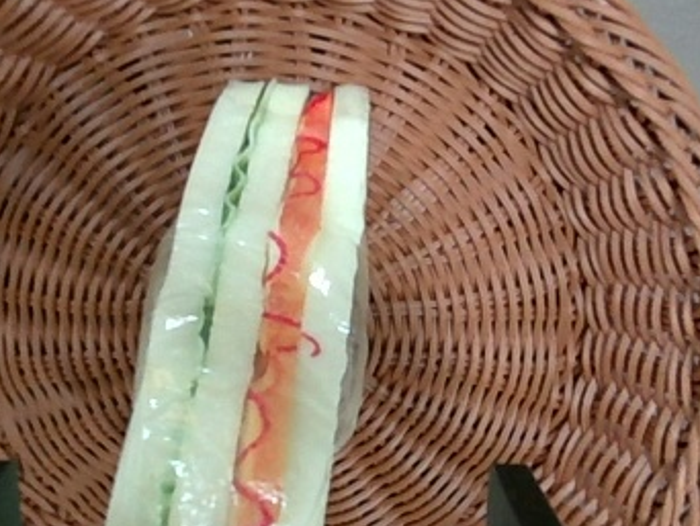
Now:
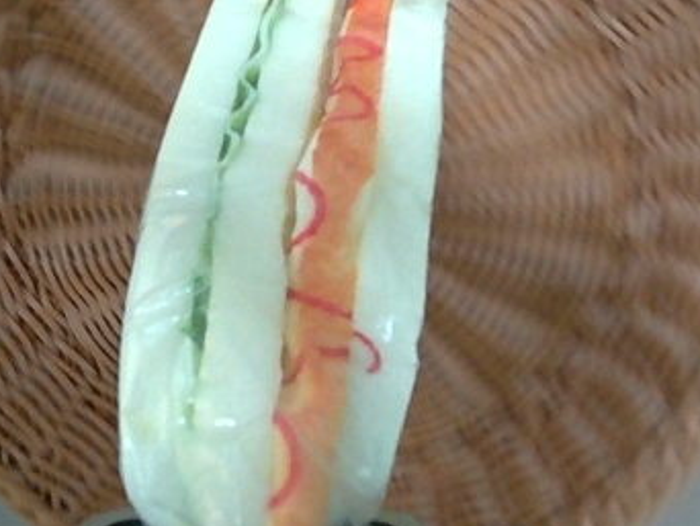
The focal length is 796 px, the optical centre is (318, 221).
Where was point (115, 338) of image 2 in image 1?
[47, 439]
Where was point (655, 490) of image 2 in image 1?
out of view
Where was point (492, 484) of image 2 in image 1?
out of view
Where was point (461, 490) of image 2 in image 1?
out of view
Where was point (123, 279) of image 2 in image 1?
[67, 380]
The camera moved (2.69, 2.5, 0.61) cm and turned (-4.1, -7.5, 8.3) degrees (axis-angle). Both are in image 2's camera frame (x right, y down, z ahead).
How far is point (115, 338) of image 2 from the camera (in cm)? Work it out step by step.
Match in image 1: (47, 439)
Lens distortion: small
Without the rotation = (47, 439) rotated by (4.1, 7.5, -8.3) degrees = (190, 401)
Parallax in x = 190 - 115 = 75 px
Pixels from centre = 190 - 318 = -128 px
Depth = (focal length * move right - pixels from centre * move ahead) / parallax = (796 * 2.69 - (-128) * 0.61) / 75 = (2141.24 - (-78.08)) / 75 = 2219.32 / 75 = 29.6 cm
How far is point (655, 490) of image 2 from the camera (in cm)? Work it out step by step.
Match in image 1: out of view, so can't triangulate
Estimated depth: about 24.5 cm
